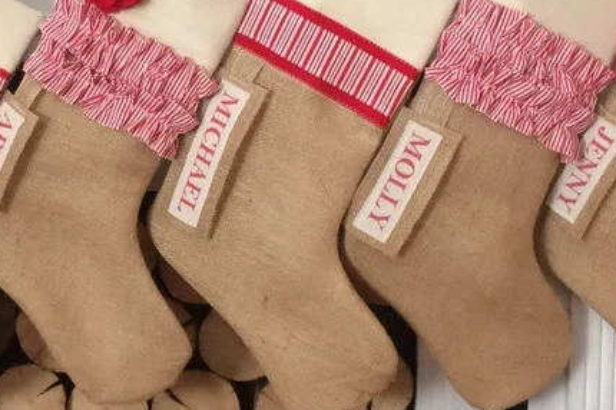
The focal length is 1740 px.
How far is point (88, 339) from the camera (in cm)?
163.8
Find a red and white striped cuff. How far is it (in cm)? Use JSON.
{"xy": [325, 55], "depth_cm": 159.5}
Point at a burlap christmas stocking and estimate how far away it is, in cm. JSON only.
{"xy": [301, 155], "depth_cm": 160.3}
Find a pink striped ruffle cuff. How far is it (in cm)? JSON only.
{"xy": [118, 73], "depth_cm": 159.1}
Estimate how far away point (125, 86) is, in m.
1.59
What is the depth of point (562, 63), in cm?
158.9
